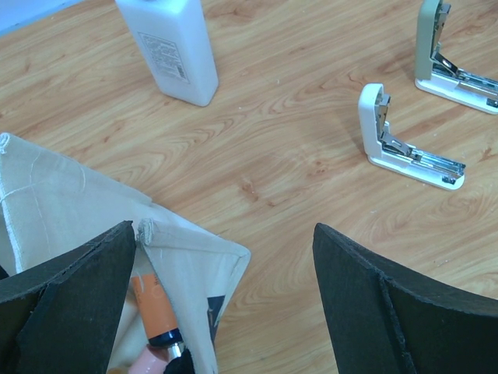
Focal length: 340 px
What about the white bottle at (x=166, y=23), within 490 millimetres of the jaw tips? Yes
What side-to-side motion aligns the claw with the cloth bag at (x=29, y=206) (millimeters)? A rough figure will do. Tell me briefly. From here, 108 millimetres left.
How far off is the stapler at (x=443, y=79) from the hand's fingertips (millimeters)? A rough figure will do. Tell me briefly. roughly 397 millimetres
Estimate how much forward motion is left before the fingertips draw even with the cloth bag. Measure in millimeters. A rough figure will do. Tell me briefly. Approximately 29 millimetres.
